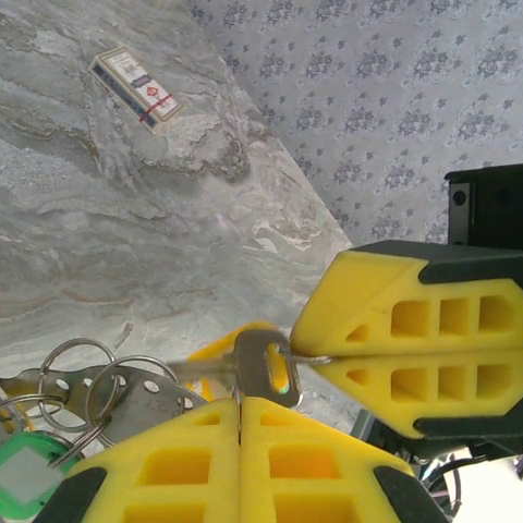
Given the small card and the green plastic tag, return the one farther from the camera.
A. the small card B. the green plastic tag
A
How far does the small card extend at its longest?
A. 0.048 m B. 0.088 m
B
